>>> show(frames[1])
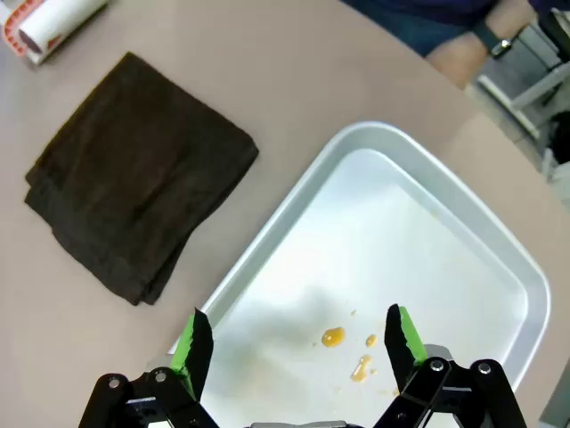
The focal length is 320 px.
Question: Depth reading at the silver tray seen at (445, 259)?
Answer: That's 27.1 cm.

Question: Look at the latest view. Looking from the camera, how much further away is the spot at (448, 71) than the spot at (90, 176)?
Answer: 13.4 cm, approximately.

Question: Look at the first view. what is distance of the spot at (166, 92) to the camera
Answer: The spot at (166, 92) sits about 26.0 cm away.

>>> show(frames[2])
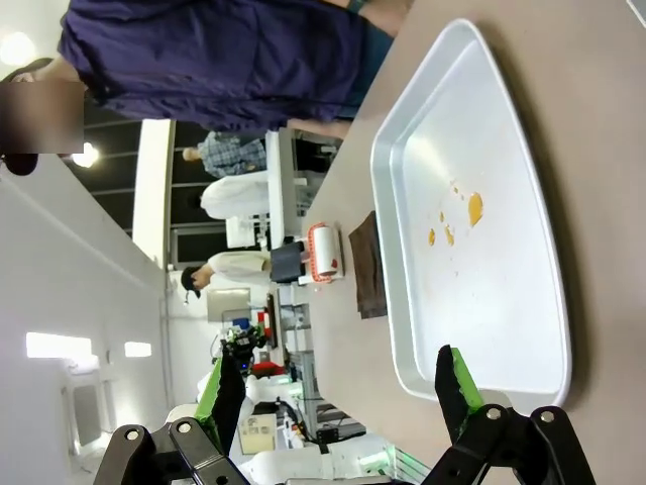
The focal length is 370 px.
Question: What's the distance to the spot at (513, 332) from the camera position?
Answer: Approximately 28.8 cm.

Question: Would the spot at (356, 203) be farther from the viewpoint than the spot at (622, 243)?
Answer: yes

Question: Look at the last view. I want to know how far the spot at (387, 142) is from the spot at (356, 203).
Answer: 21.3 cm or so.

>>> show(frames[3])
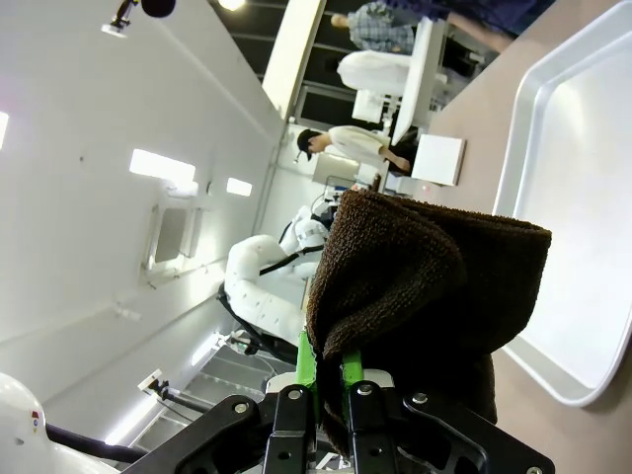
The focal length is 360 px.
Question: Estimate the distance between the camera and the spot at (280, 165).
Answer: Somewhere near 568.3 cm.

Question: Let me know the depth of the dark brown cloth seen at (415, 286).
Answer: The dark brown cloth seen at (415, 286) sits about 11.7 cm away.

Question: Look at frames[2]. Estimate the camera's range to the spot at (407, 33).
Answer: It's about 43.6 cm away.

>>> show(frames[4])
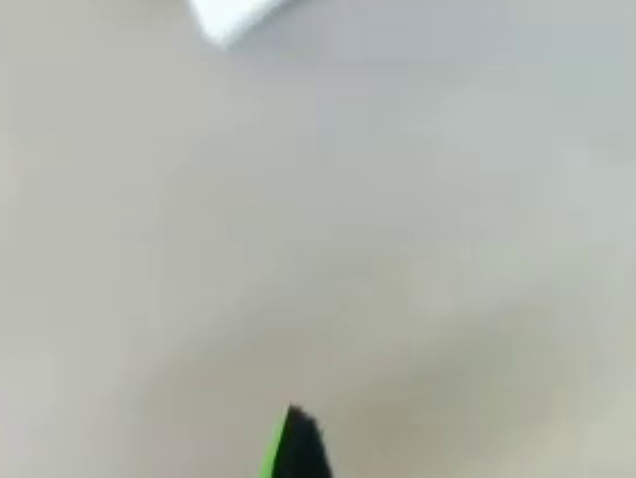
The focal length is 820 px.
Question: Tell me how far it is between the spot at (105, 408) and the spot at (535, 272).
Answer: Around 16.4 cm.

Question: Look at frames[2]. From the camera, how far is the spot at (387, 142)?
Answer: Estimated at 51.0 cm.

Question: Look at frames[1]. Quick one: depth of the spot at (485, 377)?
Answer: About 7.7 cm.

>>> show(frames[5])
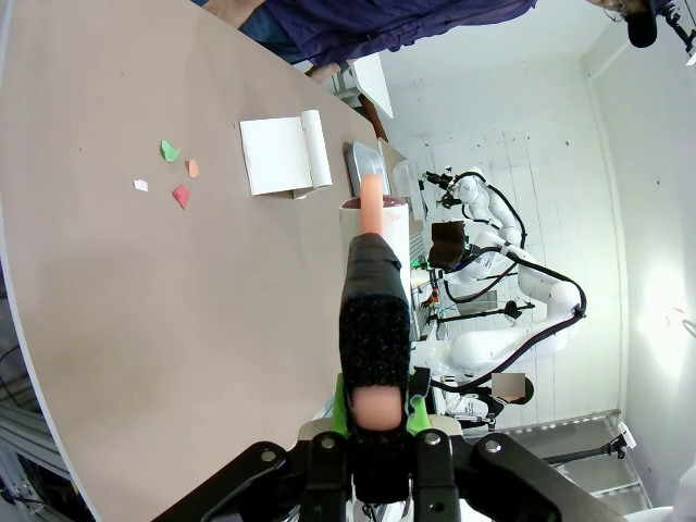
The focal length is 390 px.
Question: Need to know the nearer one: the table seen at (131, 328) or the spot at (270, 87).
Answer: The table seen at (131, 328), it seems.

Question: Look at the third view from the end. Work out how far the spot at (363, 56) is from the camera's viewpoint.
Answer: It's about 310.6 cm away.

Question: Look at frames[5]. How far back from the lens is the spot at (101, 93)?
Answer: 27.2 cm.

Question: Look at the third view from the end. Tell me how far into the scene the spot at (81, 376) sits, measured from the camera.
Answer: It's 215.0 cm away.

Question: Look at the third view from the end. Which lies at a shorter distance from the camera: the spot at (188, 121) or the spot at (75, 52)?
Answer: The spot at (75, 52) is closer to the camera.

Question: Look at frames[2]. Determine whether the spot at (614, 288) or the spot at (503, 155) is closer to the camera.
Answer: The spot at (614, 288), I think.

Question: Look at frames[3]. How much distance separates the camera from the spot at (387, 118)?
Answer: Maybe 494.9 cm.

